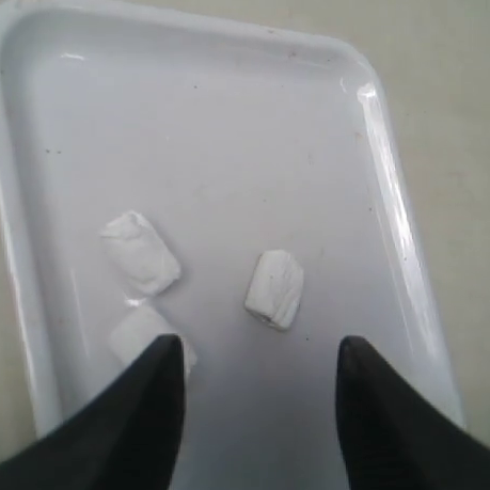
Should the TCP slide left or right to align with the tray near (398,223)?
Right.
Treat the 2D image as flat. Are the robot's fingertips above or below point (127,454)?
Above.
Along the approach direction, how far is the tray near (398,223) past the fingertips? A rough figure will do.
About 15 cm.
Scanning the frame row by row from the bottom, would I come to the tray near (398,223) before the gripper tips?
No.
